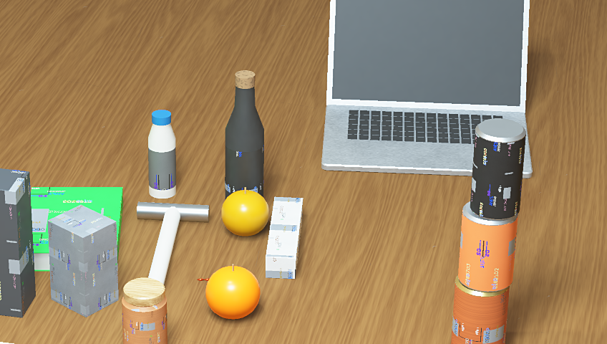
(1) the can @ (487, 252) or the bottle @ (162, 156) nearer to camera
Solution: The can
(2) What is the distance between the camera and the box @ (83, 260), in feet?
Solution: 8.7 ft
(3) Verify: the hammer @ (169, 229) has smaller depth from the camera than the spot at (242, 55).
Solution: Yes
(4) Say how far the spot at (351, 316) is from the bottle @ (162, 156). (Unit: feet)
Solution: 1.5 ft
